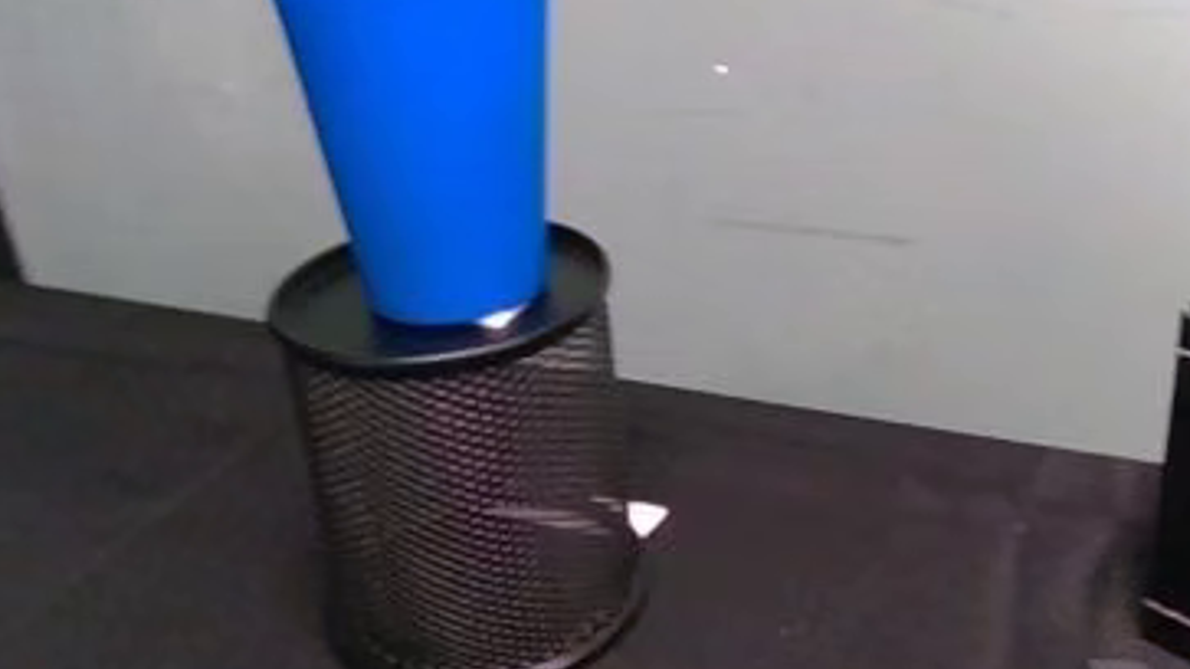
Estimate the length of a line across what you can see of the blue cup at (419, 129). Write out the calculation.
True size ≈ 5.1 cm
Edges: (316, 129), (545, 129)
Size in the image = 545 − 316 = 229 px
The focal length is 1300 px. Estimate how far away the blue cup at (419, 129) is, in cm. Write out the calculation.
Depth = focal length × true size ÷ size in the image = 1300 × 5.1 ÷ 229 = 29.0 cm
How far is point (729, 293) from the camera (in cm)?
77.2
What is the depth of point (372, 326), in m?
0.305
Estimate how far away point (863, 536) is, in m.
0.384
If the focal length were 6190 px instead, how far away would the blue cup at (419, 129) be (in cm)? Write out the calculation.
Depth = focal length × true size ÷ size in the image = 6190 × 5.1 ÷ 229 = 137.9 cm
